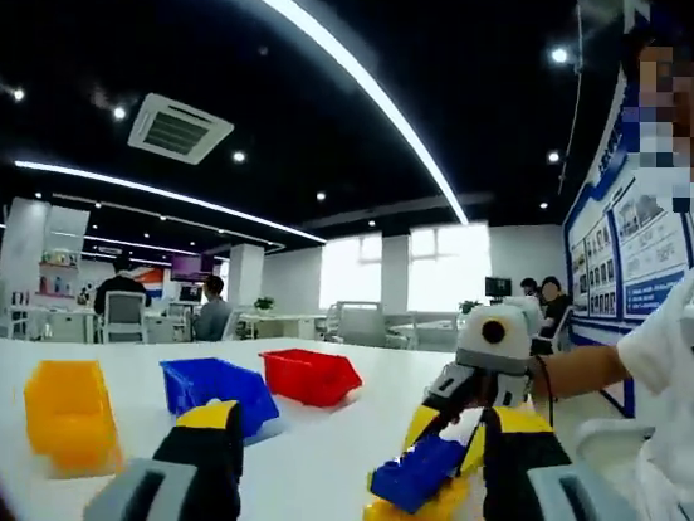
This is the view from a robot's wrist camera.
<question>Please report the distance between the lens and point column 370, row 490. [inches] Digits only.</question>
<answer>4.4</answer>
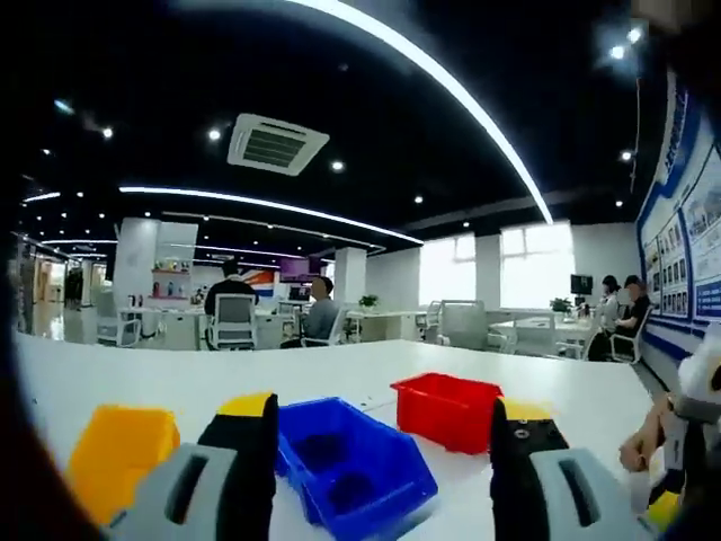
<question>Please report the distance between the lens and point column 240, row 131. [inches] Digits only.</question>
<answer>61.7</answer>
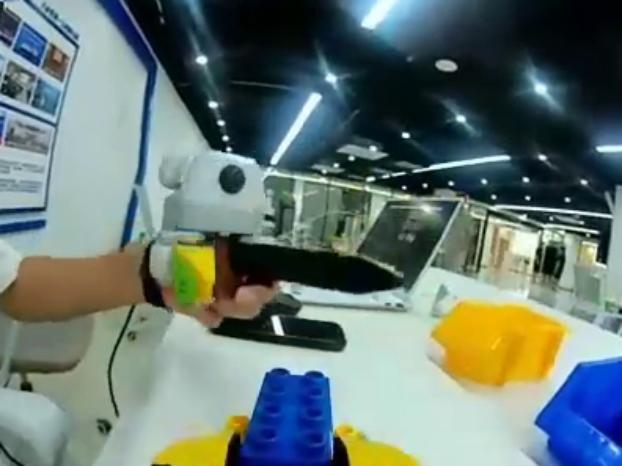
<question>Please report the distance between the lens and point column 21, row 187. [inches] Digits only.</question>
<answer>49.0</answer>
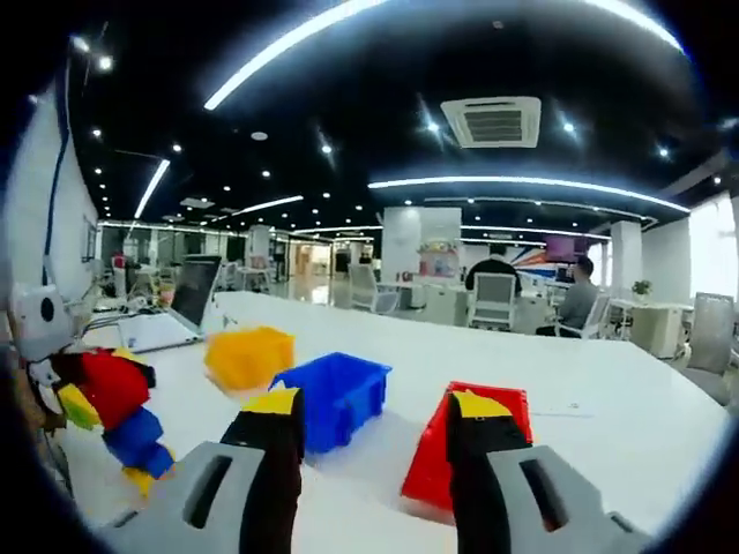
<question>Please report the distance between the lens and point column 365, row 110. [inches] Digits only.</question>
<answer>88.0</answer>
